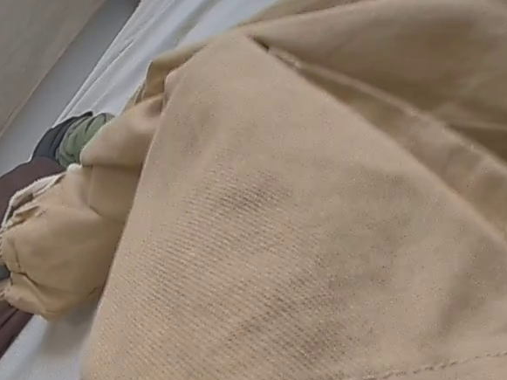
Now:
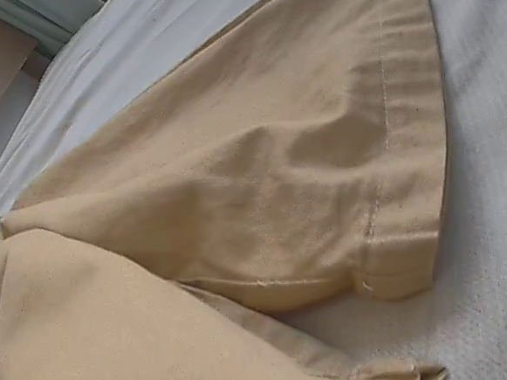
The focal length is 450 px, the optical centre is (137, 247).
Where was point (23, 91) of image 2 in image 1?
[124, 2]
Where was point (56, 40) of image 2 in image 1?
out of view
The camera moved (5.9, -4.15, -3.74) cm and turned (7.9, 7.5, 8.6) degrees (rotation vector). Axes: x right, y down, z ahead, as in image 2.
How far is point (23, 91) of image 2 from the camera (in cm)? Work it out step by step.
Match in image 1: (124, 2)
Lens distortion: too large to triangulate
Depth by eye ≈ 136.6 cm
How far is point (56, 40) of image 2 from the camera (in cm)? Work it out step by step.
Match in image 1: out of view, so can't triangulate
Depth by eye ≈ 135.8 cm
